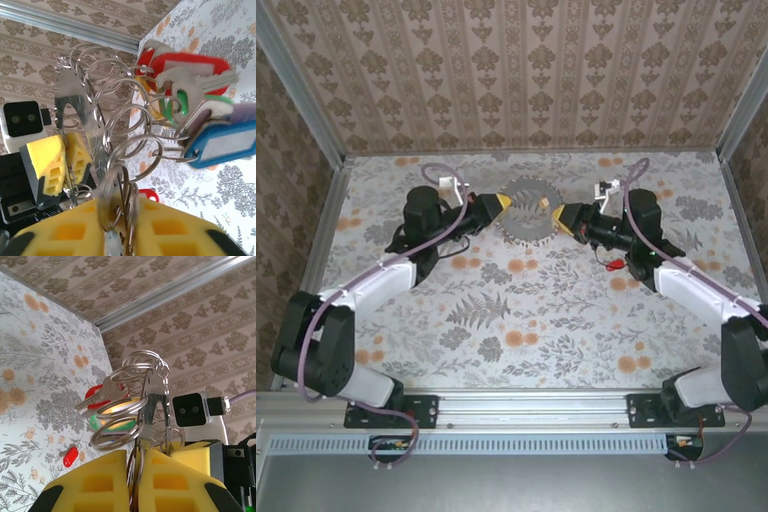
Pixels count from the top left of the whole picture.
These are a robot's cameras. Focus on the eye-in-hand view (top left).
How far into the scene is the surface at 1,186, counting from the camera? Depth: 19.8cm.
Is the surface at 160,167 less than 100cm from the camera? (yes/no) yes
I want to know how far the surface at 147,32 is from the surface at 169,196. Around 57.4cm, point to point.
